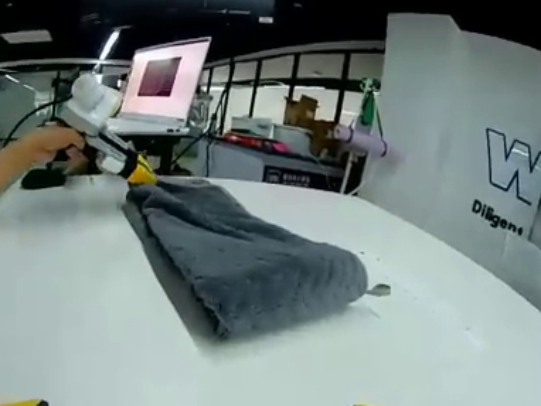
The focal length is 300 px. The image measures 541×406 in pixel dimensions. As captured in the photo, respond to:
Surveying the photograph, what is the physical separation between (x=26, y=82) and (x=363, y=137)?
249.40 inches

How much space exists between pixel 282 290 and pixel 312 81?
456.9 cm

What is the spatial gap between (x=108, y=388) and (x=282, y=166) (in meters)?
2.338

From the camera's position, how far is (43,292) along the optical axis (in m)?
0.198

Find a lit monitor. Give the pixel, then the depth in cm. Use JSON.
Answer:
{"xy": [162, 84], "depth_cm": 71.6}

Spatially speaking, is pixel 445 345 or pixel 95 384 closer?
pixel 95 384

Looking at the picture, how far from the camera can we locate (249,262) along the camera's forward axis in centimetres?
26.8

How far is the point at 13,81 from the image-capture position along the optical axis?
162.03 inches

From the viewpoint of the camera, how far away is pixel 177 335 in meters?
0.205

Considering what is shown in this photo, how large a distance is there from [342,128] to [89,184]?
2.114 m

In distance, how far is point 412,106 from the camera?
256.0cm

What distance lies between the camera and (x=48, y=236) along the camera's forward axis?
29.3 centimetres

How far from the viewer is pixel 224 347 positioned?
20.8 cm

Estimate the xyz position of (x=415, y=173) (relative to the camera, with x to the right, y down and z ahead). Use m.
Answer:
(1.374, -0.332, 2.575)

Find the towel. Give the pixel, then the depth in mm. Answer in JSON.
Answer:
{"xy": [241, 263], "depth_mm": 265}

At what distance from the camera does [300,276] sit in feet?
0.872

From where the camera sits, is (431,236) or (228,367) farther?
(431,236)

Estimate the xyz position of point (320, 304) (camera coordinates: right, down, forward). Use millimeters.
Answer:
(52, 97, 278)

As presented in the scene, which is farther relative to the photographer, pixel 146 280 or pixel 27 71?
pixel 27 71
